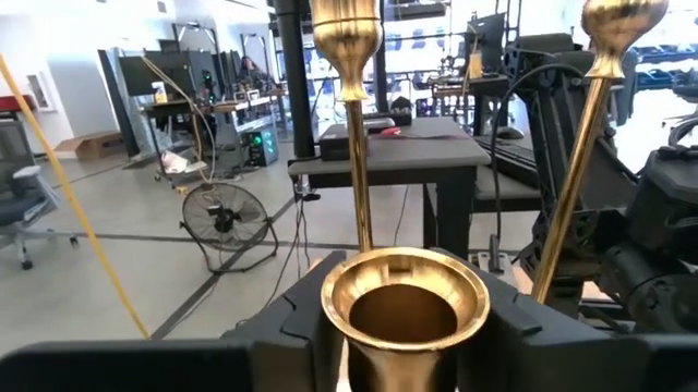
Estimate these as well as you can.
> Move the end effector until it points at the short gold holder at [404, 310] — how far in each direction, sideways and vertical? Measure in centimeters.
right by 0.3 cm; down by 0.2 cm
